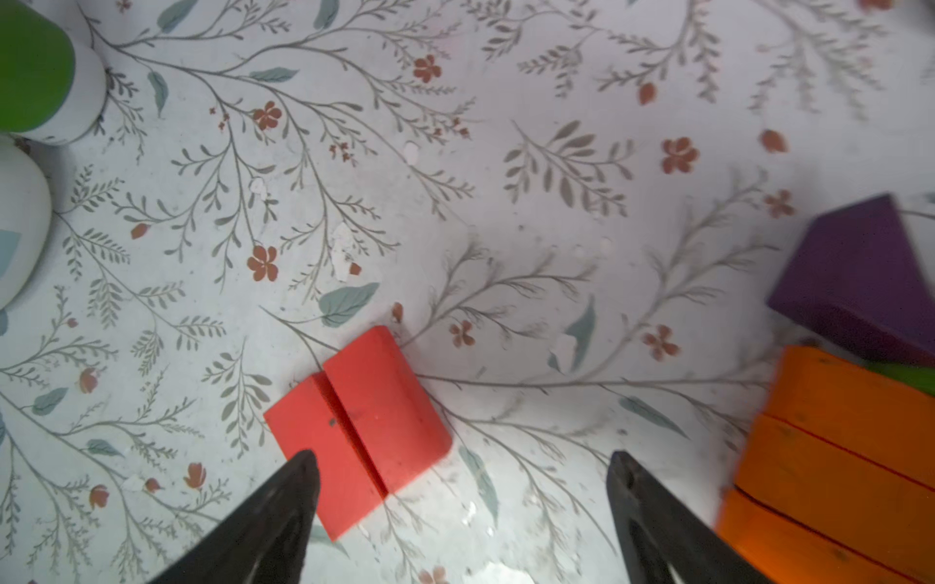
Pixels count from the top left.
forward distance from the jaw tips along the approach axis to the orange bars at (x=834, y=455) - 1.9 cm.
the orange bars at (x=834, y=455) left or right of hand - Right.
